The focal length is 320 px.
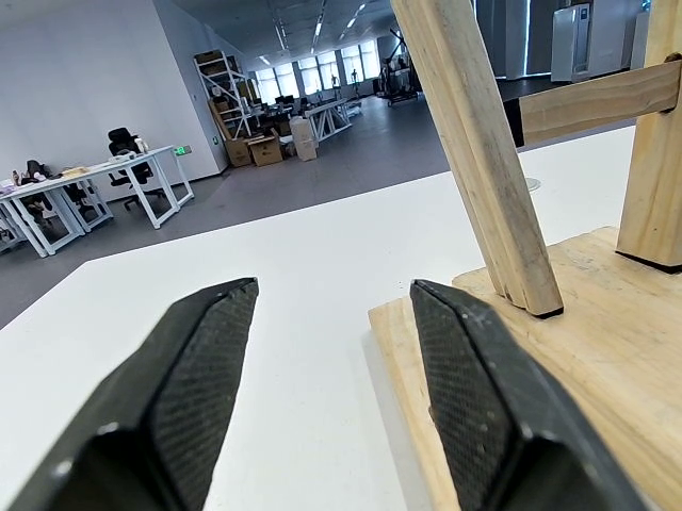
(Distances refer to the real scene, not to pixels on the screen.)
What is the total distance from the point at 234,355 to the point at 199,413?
0.019 meters

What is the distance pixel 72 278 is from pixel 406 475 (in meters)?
0.613

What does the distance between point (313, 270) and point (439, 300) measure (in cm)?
30.5

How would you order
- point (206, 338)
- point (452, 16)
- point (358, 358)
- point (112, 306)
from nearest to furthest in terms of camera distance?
point (206, 338) < point (452, 16) < point (358, 358) < point (112, 306)

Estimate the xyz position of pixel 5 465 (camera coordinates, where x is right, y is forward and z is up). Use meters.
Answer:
(-0.245, 0.228, -0.142)

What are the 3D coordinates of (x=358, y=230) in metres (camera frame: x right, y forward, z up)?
(0.025, 0.443, 0.058)

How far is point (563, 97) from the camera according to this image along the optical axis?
0.573 feet

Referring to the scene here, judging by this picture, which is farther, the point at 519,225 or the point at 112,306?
the point at 112,306

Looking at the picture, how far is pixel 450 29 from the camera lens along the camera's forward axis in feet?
0.506

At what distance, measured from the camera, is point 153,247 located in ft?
1.875

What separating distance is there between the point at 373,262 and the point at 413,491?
0.237 meters

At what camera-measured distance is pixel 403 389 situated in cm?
17.5

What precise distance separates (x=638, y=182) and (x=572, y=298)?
0.086 meters

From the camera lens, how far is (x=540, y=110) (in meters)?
0.176

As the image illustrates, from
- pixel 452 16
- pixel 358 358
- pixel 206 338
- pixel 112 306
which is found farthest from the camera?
pixel 112 306

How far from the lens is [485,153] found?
0.553 ft

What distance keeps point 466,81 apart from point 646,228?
15.9cm

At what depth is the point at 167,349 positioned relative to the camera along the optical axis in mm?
59

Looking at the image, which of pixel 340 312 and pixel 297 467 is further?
pixel 340 312

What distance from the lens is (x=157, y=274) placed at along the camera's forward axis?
476 millimetres

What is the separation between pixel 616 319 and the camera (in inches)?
7.10

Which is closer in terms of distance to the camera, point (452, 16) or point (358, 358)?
point (452, 16)

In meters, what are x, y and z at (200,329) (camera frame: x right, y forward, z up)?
(-0.028, 0.066, -0.012)
